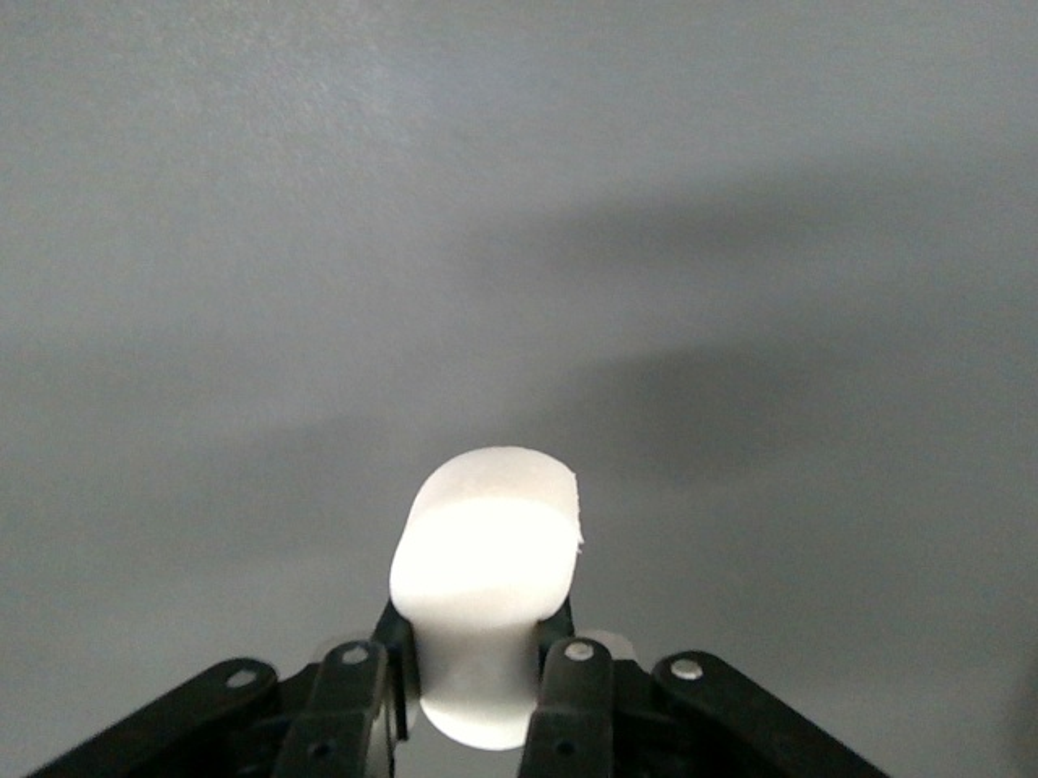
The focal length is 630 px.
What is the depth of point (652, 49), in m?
0.23
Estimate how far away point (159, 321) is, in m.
0.27
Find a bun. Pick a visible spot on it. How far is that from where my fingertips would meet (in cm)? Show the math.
Where the fingertips would meet: pixel (484, 633), depth ≈ 16.4 cm
Bun: pixel (484, 574), depth ≈ 13.1 cm
Ahead = object depth - fingertip depth = 13.1 - 16.4 = -3.3 cm
Right of the fingertips ≈ 0.2 cm
Down from the fingertips ≈ -2.5 cm
Distance = √(ahead² + right² + down²) = √((-3.3)² + 0.2² + (-2.5)²) = 4.1 cm
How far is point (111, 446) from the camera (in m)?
0.29
